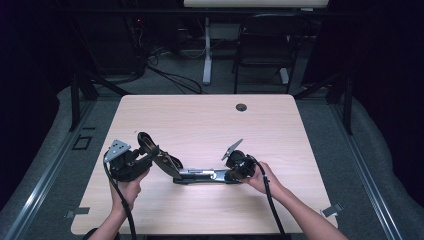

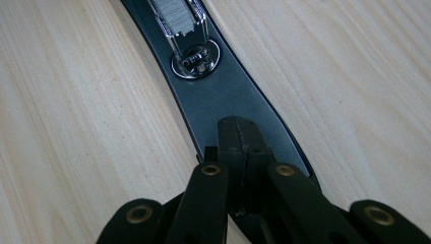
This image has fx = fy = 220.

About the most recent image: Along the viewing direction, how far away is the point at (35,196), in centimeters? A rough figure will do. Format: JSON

{"estimate_cm": 13}

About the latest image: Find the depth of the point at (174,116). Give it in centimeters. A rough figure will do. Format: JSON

{"estimate_cm": 13}

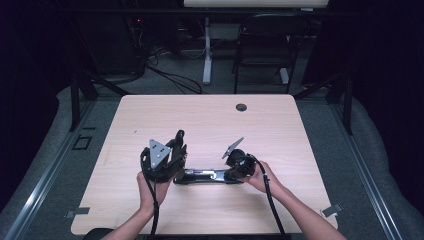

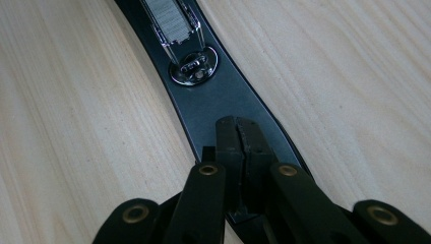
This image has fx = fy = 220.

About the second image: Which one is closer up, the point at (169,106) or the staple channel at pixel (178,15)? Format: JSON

{"estimate": "staple channel at pixel (178,15)"}

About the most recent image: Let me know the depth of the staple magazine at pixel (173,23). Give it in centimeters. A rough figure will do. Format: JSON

{"estimate_cm": 10}

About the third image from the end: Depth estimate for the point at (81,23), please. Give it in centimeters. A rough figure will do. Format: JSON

{"estimate_cm": 14}

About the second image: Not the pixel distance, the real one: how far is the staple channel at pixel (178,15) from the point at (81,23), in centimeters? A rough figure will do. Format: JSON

{"estimate_cm": 9}

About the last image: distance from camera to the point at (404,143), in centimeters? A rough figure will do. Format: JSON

{"estimate_cm": 12}

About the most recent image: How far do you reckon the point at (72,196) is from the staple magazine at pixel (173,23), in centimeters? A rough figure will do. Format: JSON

{"estimate_cm": 11}

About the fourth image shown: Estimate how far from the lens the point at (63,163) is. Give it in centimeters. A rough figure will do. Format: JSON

{"estimate_cm": 13}

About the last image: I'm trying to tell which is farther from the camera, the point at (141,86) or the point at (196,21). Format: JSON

{"estimate": "point at (141,86)"}

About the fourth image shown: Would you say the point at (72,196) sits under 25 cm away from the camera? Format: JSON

{"estimate": true}

